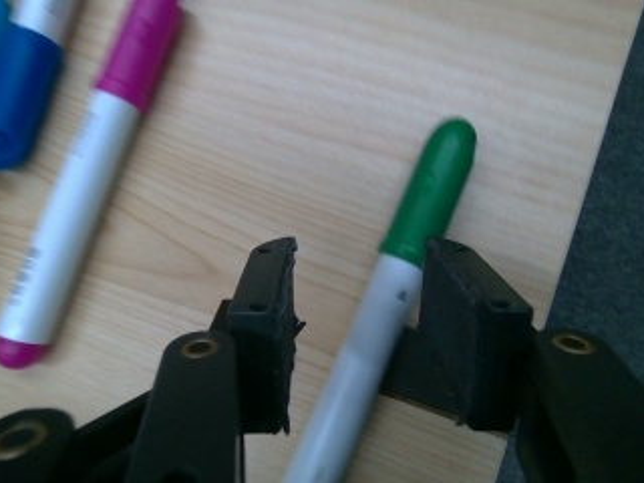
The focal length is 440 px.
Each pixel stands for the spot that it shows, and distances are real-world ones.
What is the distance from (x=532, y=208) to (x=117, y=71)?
0.460ft

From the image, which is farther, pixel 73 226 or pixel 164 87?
pixel 164 87

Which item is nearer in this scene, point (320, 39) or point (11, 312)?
point (11, 312)

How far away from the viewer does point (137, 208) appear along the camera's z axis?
0.484 feet

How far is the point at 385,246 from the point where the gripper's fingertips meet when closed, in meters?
0.023

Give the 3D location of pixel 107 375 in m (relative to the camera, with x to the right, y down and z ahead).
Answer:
(-0.069, 0.043, 0.139)

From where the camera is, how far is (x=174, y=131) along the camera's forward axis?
15.1cm

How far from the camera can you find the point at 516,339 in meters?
0.071

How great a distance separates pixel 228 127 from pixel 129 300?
6.6 cm

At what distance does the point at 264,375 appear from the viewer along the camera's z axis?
7.2 centimetres

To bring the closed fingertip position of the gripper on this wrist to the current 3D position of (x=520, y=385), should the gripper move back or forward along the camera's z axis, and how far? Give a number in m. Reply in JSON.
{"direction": "back", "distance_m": 0.040}

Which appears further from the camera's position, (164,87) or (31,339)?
(164,87)

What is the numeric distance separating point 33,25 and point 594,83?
0.619ft

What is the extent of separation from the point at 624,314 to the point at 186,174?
2.697 ft

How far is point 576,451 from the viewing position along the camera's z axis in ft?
0.171

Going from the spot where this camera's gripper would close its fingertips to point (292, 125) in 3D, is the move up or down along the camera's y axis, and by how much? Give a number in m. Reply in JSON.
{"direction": "up", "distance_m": 0.046}

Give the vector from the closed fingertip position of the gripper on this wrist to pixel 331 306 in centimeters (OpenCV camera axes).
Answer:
(-0.6, 1.4, 2.6)

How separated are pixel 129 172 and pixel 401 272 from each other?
0.320 ft

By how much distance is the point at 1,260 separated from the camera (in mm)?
147

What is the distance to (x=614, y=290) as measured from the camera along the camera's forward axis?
74.0 cm

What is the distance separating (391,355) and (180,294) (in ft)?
0.228

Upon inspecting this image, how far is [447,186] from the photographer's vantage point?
0.130 metres

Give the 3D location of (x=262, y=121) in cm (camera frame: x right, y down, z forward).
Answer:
(-2.0, -4.1, 15.0)

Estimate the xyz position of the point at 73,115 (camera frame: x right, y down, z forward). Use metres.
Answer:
(-0.088, -0.045, 0.154)

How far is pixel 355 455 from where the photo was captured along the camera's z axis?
13.2cm
